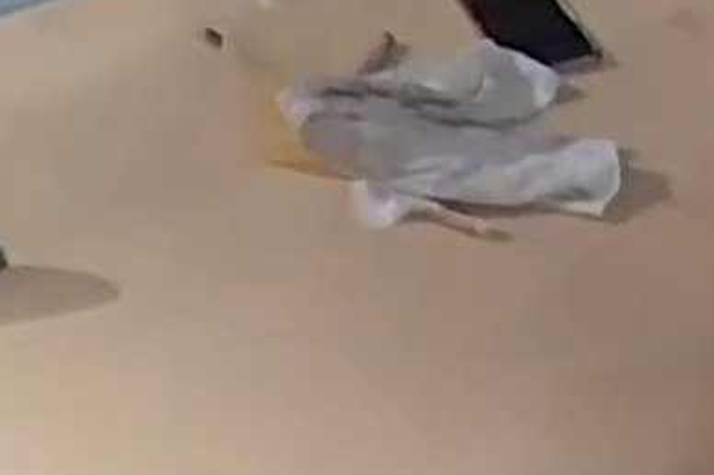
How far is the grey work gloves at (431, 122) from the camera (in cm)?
93.2
